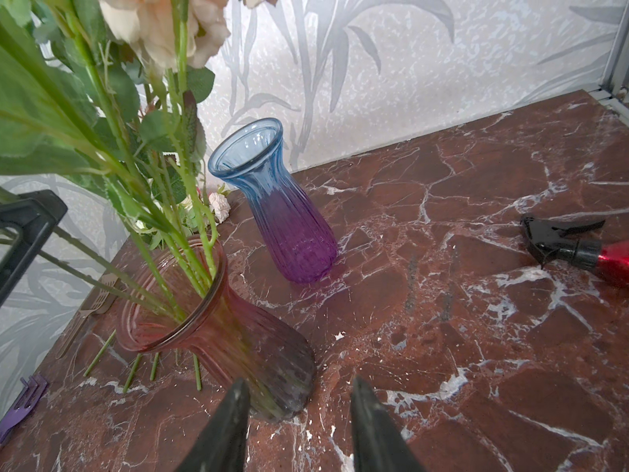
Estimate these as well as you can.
Q: Please compare the blue-purple vase at (282, 212) and the pink vase at (254, 347) and say which is nearer to the camera. Answer in JSON.
A: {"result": "pink vase"}
Q: Tell me how far into the scene point (435, 455) sits, measured from the camera. Answer in cm. Answer in JSON.
A: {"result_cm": 25.6}
Q: How far away does point (441, 263) sit from the point where this was shot? Answer in cm. Answer in JSON.
A: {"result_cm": 37.6}
